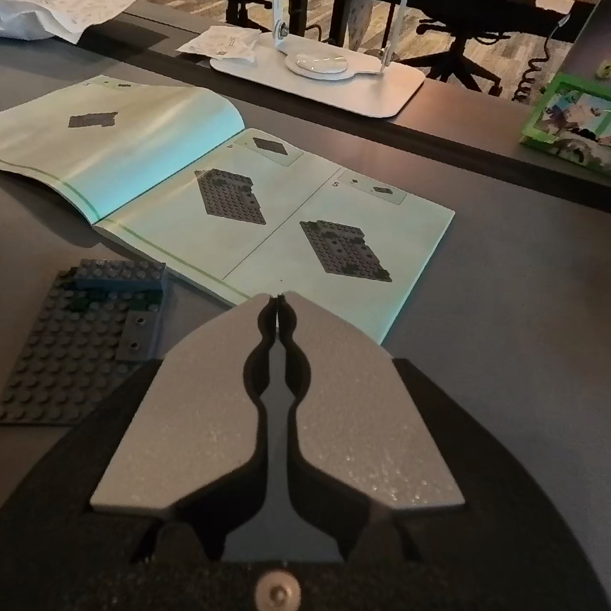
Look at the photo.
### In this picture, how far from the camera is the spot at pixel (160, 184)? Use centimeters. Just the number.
29.2

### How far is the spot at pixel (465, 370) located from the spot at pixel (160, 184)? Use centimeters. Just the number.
24.5

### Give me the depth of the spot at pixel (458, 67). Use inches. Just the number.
84.1

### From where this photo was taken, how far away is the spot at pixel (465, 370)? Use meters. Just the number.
0.219

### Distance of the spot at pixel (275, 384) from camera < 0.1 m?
No

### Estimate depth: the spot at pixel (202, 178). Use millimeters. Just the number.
303

